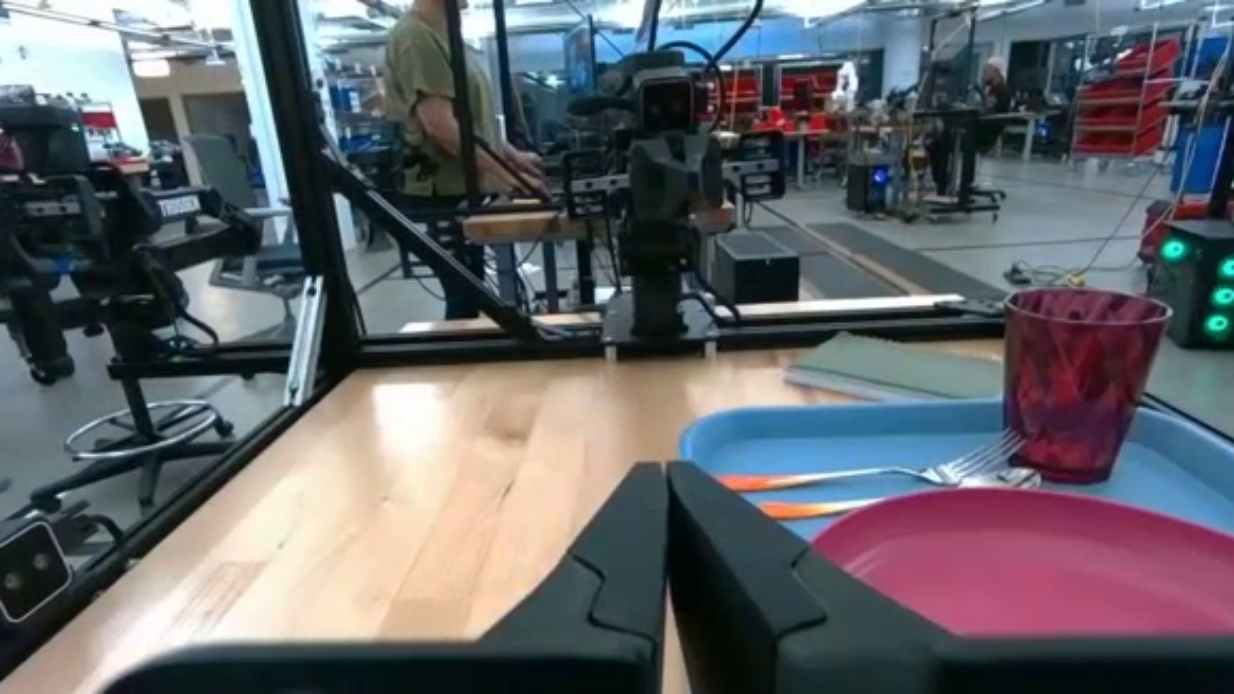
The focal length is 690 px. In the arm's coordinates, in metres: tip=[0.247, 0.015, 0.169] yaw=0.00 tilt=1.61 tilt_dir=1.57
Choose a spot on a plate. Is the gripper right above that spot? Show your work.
Plate: pixel (1014, 563)
Where the gripper would land: below the picture
Gap right in the picture ≈ 0.191 m
Gap up in the picture ≈ 0.212 m
Picture right, in the arm's axes = (cos(yaw), sin(yaw)) = (cos(0.00), sin(0.00)) = (1.000, 0.000)
Picture up, in the arm's axes = (-sin(yaw), cos(yaw)) = (0.000, 1.000)
Move = gap right × picture right + gap up × picture up = 0.191 × (1.000, 0.000) + 0.212 × (0.000, 1.000) = (0.191, 0.212) m
Goal = tip + move = (0.247, 0.015) + (0.191, 0.212) = (0.438, 0.227) m
Distance to move = √(0.191² + 0.212²) = 0.285 m
Lined up (within 0.02 m)? 0.285 ≥ 0.02, so no
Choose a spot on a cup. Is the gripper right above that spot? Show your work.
Cup: pixel (1084, 332)
Where the gripper would land: below the picture
Gap right in the picture ≈ 0.279 m
Gap up in the picture ≈ 0.313 m
Picture right, in the arm's axes = (cos(yaw), sin(yaw)) = (cos(0.00), sin(0.00)) = (1.000, 0.000)
Picture up, in the arm's axes = (-sin(yaw), cos(yaw)) = (0.000, 1.000)
Move = gap right × picture right + gap up × picture up = 0.279 × (1.000, 0.000) + 0.313 × (0.000, 1.000) = (0.279, 0.313) m
Goal = tip + move = (0.247, 0.015) + (0.279, 0.313) = (0.526, 0.328) m
Distance to move = √(0.279² + 0.313²) = 0.419 m
Lined up (within 0.02 m)? 0.419 ≥ 0.02, so no
